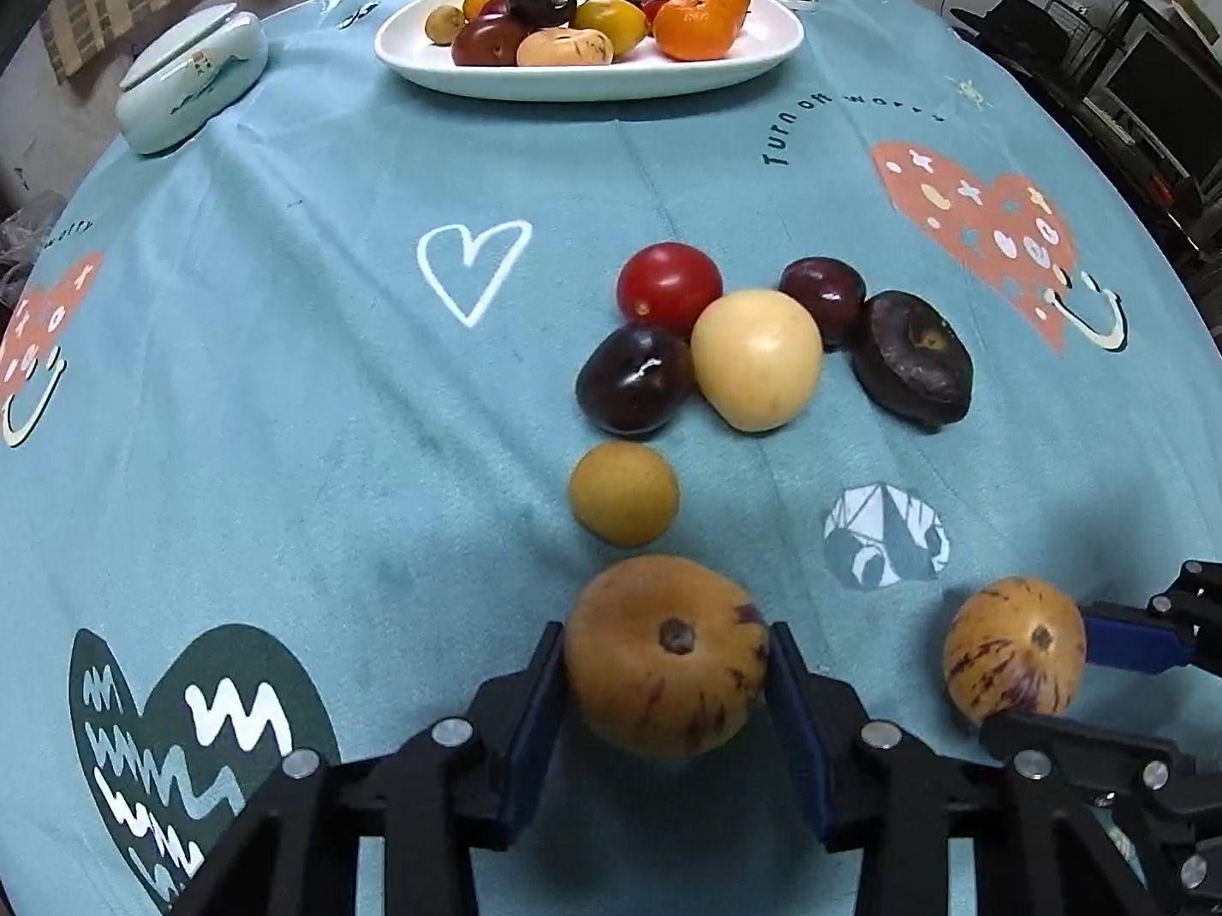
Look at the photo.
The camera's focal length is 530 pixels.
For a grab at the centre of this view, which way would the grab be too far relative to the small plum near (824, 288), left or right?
left
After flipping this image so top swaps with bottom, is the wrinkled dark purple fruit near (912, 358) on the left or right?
right
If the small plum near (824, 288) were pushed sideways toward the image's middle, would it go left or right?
left
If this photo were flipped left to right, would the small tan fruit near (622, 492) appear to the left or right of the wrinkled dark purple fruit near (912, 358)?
right
